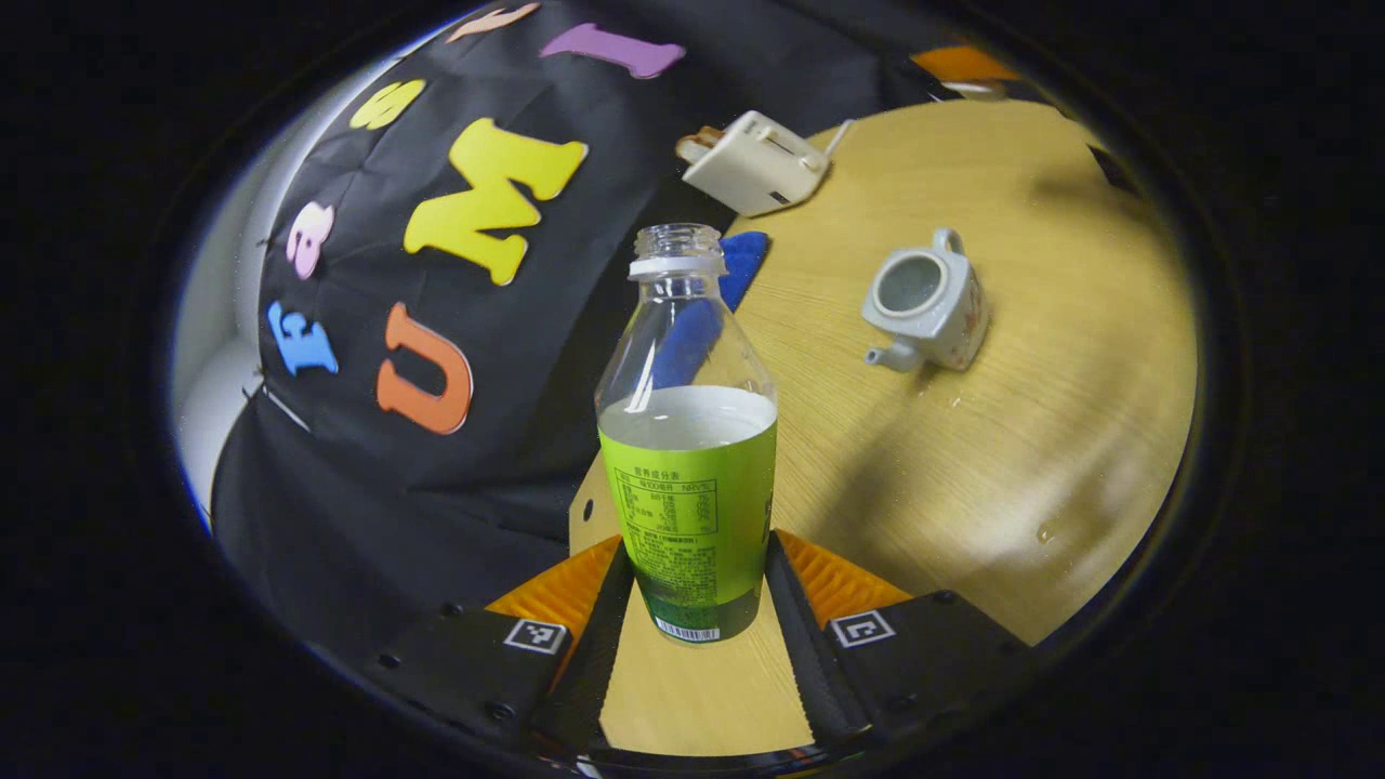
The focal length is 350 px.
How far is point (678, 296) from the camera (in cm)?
9.8
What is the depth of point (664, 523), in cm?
9.6
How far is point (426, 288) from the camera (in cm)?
51.3
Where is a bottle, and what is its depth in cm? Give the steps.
Position in the image: (685, 393)
Opposite edges: (598, 433), (775, 433)
Apparent span = 775 − 598 = 177 px
Real span ≈ 5.1 cm
Distance from the camera = focal length × real span ÷ apparent span = 350 × 5.1 ÷ 177 = 10.1 cm
